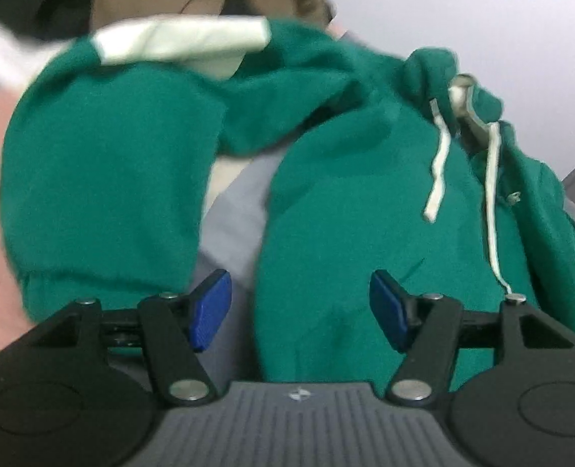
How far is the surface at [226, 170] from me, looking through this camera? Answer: 33.3 cm
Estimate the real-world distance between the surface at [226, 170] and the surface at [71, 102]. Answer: 15.4 cm
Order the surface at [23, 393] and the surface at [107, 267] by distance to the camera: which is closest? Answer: the surface at [23, 393]
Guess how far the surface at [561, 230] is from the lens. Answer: 43.6 cm
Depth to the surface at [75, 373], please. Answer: 6.3 cm
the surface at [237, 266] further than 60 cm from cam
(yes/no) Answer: no
